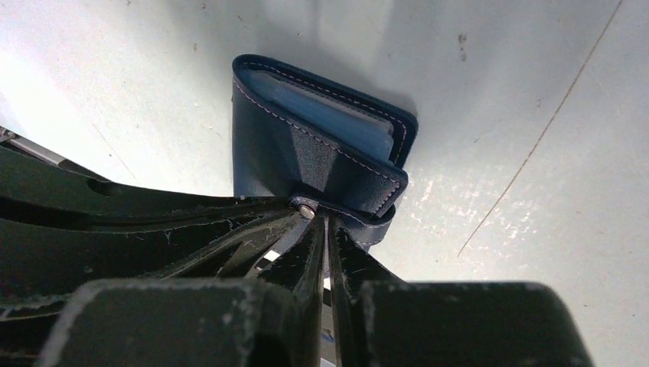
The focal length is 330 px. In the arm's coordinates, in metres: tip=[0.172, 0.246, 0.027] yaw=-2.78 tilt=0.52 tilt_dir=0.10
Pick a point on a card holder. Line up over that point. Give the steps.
Card holder: at (323, 139)
Where the gripper would land: (343, 198)
Error right in the picture ≈ -0.001 m
Error up in the picture ≈ 0.045 m
Picture right, in the arm's axes = (cos(yaw), sin(yaw)) = (cos(-2.78), sin(-2.78)) = (-0.935, -0.354)
Picture up, in the arm's axes = (-sin(yaw), cos(yaw)) = (0.354, -0.935)
Move = error right × picture right + error up × picture up = -0.001 × (-0.935, -0.354) + 0.045 × (0.354, -0.935) = (0.017, -0.042) m
New position = tip + move = (0.172, 0.246) + (0.017, -0.042) = (0.189, 0.204) m
Distance to move = √(0.017² + (-0.042)²) = 0.045 m
Lined up before moving (within 0.02 m)? 0.045 ≥ 0.02, so no
